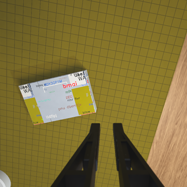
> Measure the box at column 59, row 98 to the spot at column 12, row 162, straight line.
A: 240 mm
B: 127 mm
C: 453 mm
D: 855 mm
A: 240 mm
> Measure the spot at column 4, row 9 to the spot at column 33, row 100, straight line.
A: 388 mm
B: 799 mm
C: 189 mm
C: 189 mm
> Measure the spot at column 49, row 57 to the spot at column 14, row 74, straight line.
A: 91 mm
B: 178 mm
A: 91 mm
